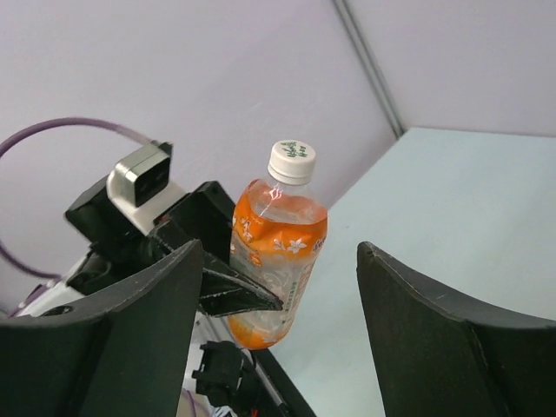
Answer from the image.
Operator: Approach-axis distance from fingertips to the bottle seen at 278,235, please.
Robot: about 5.0 centimeters
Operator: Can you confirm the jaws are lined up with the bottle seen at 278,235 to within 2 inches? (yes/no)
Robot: no
